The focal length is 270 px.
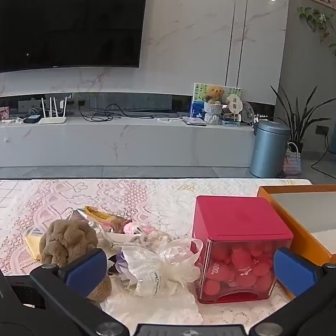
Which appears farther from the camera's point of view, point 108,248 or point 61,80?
point 61,80

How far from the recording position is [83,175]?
68.75 inches

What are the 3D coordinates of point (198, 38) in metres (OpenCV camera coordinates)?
(0.211, -0.979, 1.878)

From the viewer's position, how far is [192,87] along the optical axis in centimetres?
202.0

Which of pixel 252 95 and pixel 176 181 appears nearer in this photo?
pixel 176 181

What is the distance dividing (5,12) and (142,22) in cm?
104.4

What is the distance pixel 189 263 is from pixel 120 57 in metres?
1.739

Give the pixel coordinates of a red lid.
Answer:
(238, 214)

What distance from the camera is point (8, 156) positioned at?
1.734 metres

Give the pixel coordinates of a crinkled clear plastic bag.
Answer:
(160,265)

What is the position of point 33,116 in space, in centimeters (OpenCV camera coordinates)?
(-100.7, -39.6, 182.6)

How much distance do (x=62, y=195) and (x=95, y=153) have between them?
1.272m

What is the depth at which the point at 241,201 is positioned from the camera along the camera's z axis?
396mm

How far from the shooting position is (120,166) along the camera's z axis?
190.4 centimetres

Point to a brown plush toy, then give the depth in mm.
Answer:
(67, 239), 292 mm

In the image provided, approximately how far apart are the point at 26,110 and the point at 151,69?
1.013 m

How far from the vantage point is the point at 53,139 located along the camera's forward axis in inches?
69.09

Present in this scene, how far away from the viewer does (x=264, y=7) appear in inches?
71.97

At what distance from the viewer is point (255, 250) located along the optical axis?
0.324 metres

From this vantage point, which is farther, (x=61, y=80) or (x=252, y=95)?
(x=252, y=95)
